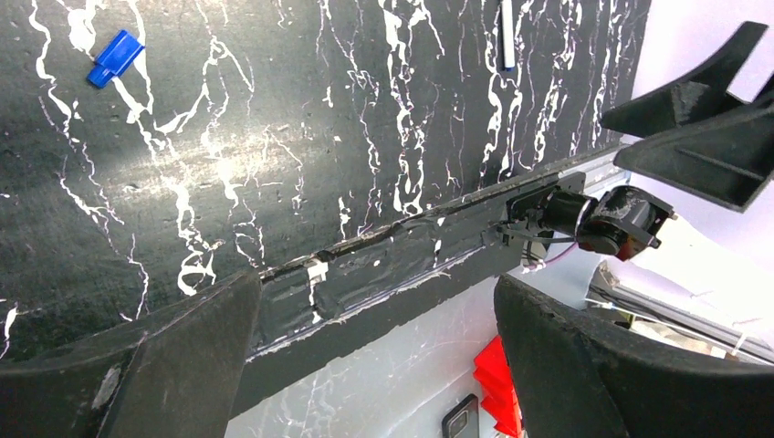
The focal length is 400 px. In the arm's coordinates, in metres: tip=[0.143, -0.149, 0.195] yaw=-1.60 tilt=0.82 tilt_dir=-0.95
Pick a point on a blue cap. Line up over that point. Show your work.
Blue cap: pixel (124, 47)
Spot straight below the gripper: (211, 170)
Gap right in the image ~ -0.037 m
Gap up in the image ~ 0.080 m
Image right, in the arm's axes = (cos(yaw), sin(yaw)) = (cos(-1.60), sin(-1.60)) = (-0.029, -1.000)
Image up, in the arm's axes = (-sin(yaw), cos(yaw)) = (1.000, -0.029)
Move = gap right * image right + gap up * image up = -0.037 * (-0.029, -1.000) + 0.080 * (1.000, -0.029) = (0.081, 0.035) m
Target = tip + move = (0.143, -0.149) + (0.081, 0.035) = (0.224, -0.114) m
Distance to move = sqrt(0.081**2 + 0.035**2) = 0.088 m
Lined up already (within 0.02 m)? 0.088 >= 0.02, so no
